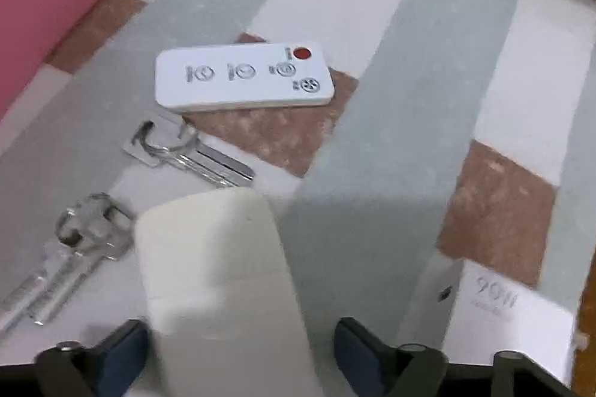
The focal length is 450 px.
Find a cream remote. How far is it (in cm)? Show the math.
Position in the image: (226, 75)
Opposite edges: (155, 80), (329, 71)
Span in the image = sqrt((329 - 155)**2 + (80 - 71)**2) = 174 px
Physical span ~ 8.4 cm
Depth = focal length * physical span / span in the image = 450 * 8.4 / 174 = 21.7 cm
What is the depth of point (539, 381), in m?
0.071
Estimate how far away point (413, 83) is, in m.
0.208
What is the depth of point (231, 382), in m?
0.125
